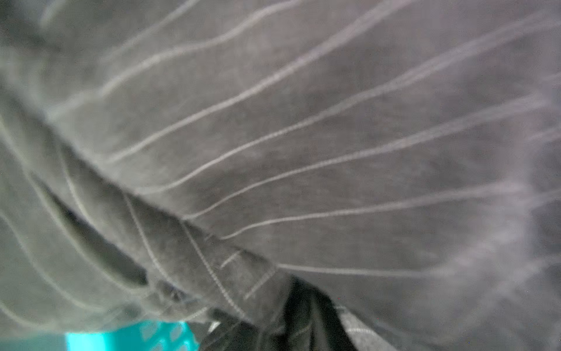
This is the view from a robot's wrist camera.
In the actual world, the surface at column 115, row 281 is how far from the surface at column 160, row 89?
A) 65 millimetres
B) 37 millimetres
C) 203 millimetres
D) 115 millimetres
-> A) 65 millimetres
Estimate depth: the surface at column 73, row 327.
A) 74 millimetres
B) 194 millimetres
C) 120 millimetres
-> A) 74 millimetres
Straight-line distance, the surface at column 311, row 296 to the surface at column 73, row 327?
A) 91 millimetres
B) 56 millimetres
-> A) 91 millimetres
